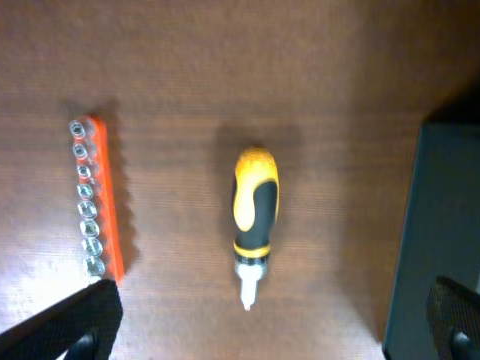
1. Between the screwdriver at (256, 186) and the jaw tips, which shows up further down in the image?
The jaw tips
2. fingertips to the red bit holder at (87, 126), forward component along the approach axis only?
12.3 centimetres
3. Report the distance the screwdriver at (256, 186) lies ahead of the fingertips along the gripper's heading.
10.0 centimetres
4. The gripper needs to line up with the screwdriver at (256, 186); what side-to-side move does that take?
Left by 1.1 centimetres
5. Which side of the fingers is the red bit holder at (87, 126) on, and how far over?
Left by 11.6 centimetres
